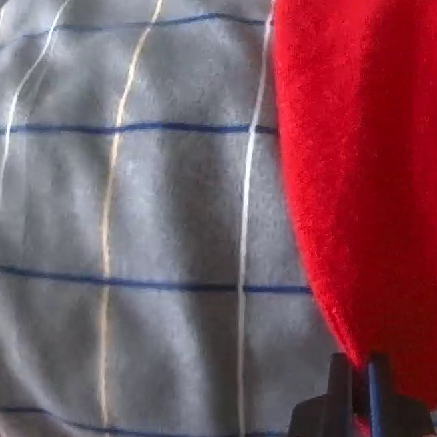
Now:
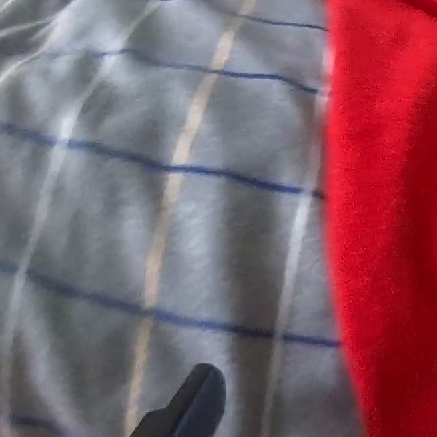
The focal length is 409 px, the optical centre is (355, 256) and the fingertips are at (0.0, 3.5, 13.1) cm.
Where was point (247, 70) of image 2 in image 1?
[185, 15]
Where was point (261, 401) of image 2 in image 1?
[232, 360]
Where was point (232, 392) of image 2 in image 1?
[198, 353]
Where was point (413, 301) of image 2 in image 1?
[387, 235]
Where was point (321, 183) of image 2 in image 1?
[269, 117]
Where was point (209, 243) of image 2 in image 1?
[156, 200]
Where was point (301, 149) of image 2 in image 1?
[245, 85]
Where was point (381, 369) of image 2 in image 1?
[358, 311]
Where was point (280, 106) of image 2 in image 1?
[221, 44]
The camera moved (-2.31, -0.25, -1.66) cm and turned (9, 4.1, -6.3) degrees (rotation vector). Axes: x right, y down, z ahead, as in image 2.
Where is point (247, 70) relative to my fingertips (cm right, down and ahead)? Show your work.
Match in image 1: (185, 15)
Lens distortion: too large to triangulate
Estimated depth ≈ 16.6 cm
Right of the camera ≈ -4.8 cm
Down from the camera ≈ -8.4 cm
Offset = (right, down, depth) - fingertips = (-4.8, -8.4, 16.6) - (0.0, 3.5, 13.1) = (-4.8, -11.9, 3.5) cm
Between the fingers? no
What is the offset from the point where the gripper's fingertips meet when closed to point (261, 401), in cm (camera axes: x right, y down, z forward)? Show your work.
Match in image 1: (232, 360)
Lens distortion: large, but it mostly cancels out here
Without the rotation = (232, 360) rotated by (-9, -4.1, 6.3) degrees = (176, 418)
Parallax in x = 176 - 261 = -85 px
Pixels from centre = 176 - 355 = -179 px
Depth = (focal length * move right - pixels from centre * move ahead) / parallax = (409 * (-2.31) - (-179) * (-1.66)) / (-85) = (-944.79 - 297.14) / (-85) = -1241.93 / (-85) = 14.6 cm
Right of the camera ≈ -3.6 cm
Down from the camera ≈ 5.5 cm
Offset = (right, down, depth) - fingertips = (-3.6, 5.5, 14.6) - (0.0, 3.5, 13.1) = (-3.6, 2.0, 1.5) cm
Between the fingers? no
